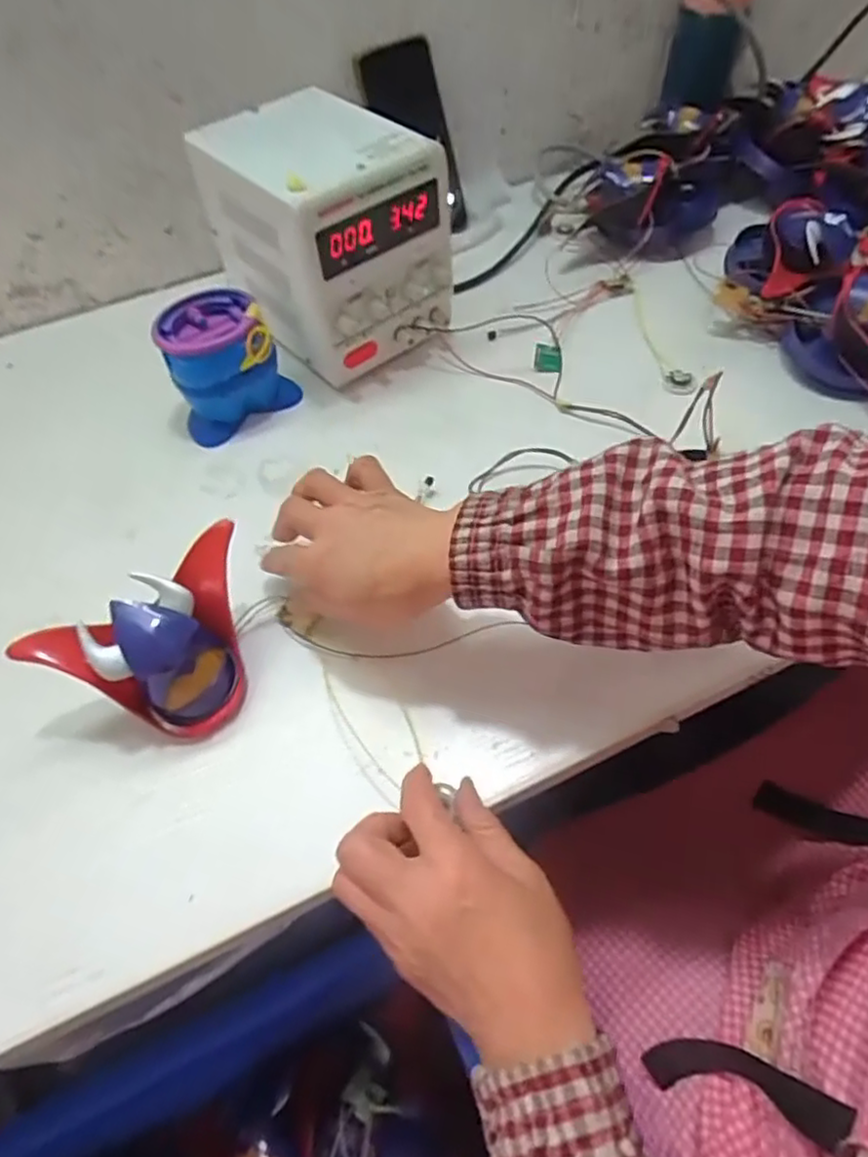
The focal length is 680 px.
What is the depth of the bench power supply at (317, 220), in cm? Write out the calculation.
Endpoints: (290, 93), (382, 365)
Actual size ≈ 23.6 cm
Size in pixels = √((382 - 290)² + (365 - 93)²) = 287 px
Distance = focal length × actual size / size in pixels = 680 × 23.6 / 287 = 55.9 cm
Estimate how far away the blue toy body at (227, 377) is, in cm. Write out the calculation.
Endpoints: (173, 303), (238, 430)
Actual size ≈ 11.3 cm
Size in pixels = √((238 - 173)² + (430 - 303)²) = 143 px
Distance = focal length × actual size / size in pixels = 680 × 11.3 / 143 = 53.7 cm
